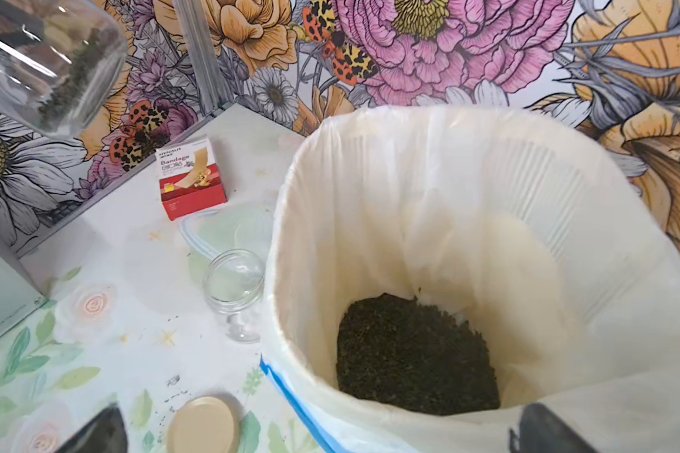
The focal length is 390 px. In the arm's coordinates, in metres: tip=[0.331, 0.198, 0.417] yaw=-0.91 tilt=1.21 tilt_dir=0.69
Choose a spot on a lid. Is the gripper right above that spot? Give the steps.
Lid: at (203, 433)
Where the gripper would land: below the image
Error right in the image ~ -0.161 m
Error up in the image ~ 0.093 m
Image right, in the arm's axes = (cos(yaw), sin(yaw)) = (cos(-0.91), sin(-0.91)) = (0.614, -0.790)
Image up, in the arm's axes = (-sin(yaw), cos(yaw)) = (0.790, 0.614)
Move = error right * image right + error up * image up = -0.161 * (0.614, -0.790) + 0.093 * (0.790, 0.614) = (-0.025, 0.184) m
New position = tip + move = (0.331, 0.198) + (-0.025, 0.184) = (0.306, 0.382) m
Distance to move = sqrt((-0.025)**2 + 0.184**2) = 0.186 m
Lined up (within 0.02 m)? 0.186 >= 0.02, so no
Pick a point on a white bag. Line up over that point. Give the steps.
White bag: at (477, 211)
Where the gripper would land: below the image
Error right in the image ~ 0.139 m
Error up in the image ~ 0.228 m
Image right, in the arm's axes = (cos(yaw), sin(yaw)) = (cos(-0.91), sin(-0.91)) = (0.614, -0.790)
Image up, in the arm's axes = (-sin(yaw), cos(yaw)) = (0.790, 0.614)
Move = error right * image right + error up * image up = 0.139 * (0.614, -0.790) + 0.228 * (0.790, 0.614) = (0.265, 0.030) m
New position = tip + move = (0.331, 0.198) + (0.265, 0.030) = (0.596, 0.228) m
Distance to move = sqrt(0.265**2 + 0.030**2) = 0.267 m
Lined up to begin with (within 0.02 m)? 0.267 >= 0.02, so no
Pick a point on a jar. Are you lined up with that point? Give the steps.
Jar: at (239, 306)
Where the gripper would land: below the image
Error right in the image ~ -0.122 m
Error up in the image ~ 0.204 m
Image right, in the arm's axes = (cos(yaw), sin(yaw)) = (cos(-0.91), sin(-0.91)) = (0.614, -0.790)
Image up, in the arm's axes = (-sin(yaw), cos(yaw)) = (0.790, 0.614)
Move = error right * image right + error up * image up = -0.122 * (0.614, -0.790) + 0.204 * (0.790, 0.614) = (0.086, 0.222) m
New position = tip + move = (0.331, 0.198) + (0.086, 0.222) = (0.417, 0.420) m
Distance to move = sqrt(0.086**2 + 0.222**2) = 0.238 m
Lined up (within 0.02 m)? 0.238 >= 0.02, so no
